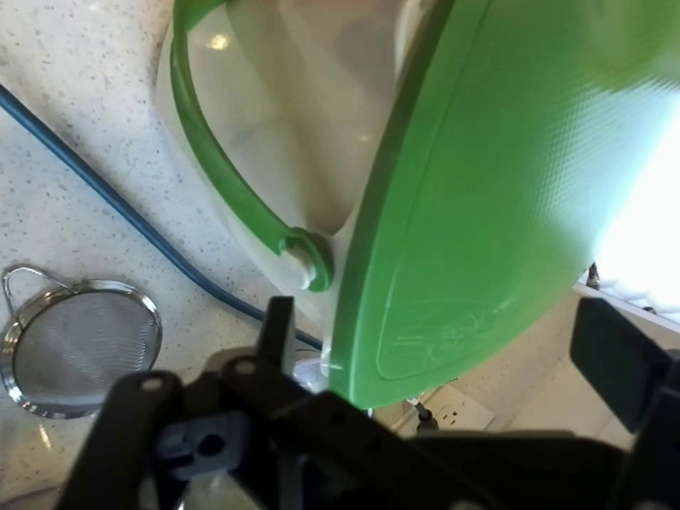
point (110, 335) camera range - 34.0 cm
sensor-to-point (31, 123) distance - 26.6 cm
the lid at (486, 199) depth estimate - 18.7 cm
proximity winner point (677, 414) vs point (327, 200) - Point (677, 414)
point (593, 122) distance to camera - 21.1 cm
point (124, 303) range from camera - 34.1 cm
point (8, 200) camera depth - 28.7 cm
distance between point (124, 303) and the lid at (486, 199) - 25.4 cm
